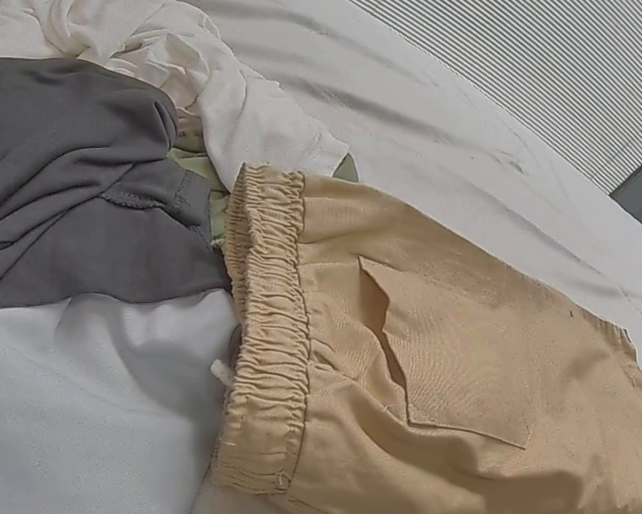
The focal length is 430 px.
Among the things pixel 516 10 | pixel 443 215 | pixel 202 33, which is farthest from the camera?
pixel 516 10

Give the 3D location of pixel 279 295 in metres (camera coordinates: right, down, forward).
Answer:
(-0.018, 0.017, 0.193)

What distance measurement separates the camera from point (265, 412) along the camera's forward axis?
0.153 meters

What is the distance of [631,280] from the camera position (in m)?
0.646

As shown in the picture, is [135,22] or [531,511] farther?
[135,22]

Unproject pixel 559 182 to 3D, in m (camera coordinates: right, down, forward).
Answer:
(0.496, -0.177, 0.833)

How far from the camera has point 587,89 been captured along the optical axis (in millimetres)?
1097

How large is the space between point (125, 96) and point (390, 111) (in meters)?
0.369

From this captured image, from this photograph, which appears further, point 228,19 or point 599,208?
point 599,208

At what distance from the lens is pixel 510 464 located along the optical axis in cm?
20.0

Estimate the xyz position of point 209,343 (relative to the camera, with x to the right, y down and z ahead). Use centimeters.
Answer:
(-5.0, 3.7, 18.9)

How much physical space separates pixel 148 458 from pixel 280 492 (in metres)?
0.054

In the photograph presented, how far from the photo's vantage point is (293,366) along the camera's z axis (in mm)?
169

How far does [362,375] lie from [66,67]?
0.240 meters

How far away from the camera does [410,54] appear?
87.2cm

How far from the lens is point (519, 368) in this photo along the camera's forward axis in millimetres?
264

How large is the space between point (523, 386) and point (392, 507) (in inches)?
5.41

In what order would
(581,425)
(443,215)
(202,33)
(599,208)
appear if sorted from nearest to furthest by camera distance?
(581,425) < (202,33) < (443,215) < (599,208)

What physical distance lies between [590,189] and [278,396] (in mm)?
1141

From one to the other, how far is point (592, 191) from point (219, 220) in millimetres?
1072

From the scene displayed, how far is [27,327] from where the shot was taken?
15.5 centimetres

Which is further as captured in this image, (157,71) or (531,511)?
(157,71)

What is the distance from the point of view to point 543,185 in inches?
28.70
